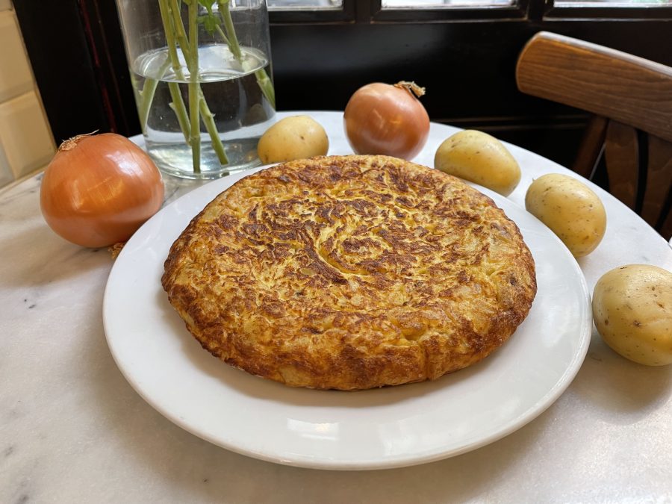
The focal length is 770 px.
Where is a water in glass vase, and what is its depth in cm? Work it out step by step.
Position in the image: (216, 110)
Edges: (138, 111), (272, 107)
Apparent size = sqrt((272 - 138)^2 + (111 - 107)^2) = 134 px
Real size ≈ 11.1 cm
Distance from the camera = focal length * real size / apparent size = 770 * 11.1 / 134 = 63.8 cm
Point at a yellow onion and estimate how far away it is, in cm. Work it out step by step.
Position in the image: (99, 190)
Edges: (42, 209), (157, 170)
Apparent size = sqrt((157 - 42)^2 + (209 - 170)^2) = 121 px
Real size ≈ 8.8 cm
Distance from the camera = focal length * real size / apparent size = 770 * 8.8 / 121 = 56.0 cm
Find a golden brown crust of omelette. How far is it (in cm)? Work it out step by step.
Position in the image: (350, 275)
Edges: (165, 275), (532, 275)
Apparent size = 532 - 165 = 367 px
Real size ≈ 23.4 cm
Distance from the camera = focal length * real size / apparent size = 770 * 23.4 / 367 = 49.1 cm
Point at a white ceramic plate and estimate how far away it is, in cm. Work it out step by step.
Position in the image: (334, 411)
Edges: (114, 355), (570, 381)
Apparent size = sqrt((570 - 114)^2 + (381 - 355)^2) = 457 px
Real size ≈ 26.1 cm
Distance from the camera = focal length * real size / apparent size = 770 * 26.1 / 457 = 44.0 cm
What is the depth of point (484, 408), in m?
0.428
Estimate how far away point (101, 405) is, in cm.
46.1
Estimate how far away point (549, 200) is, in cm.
56.6
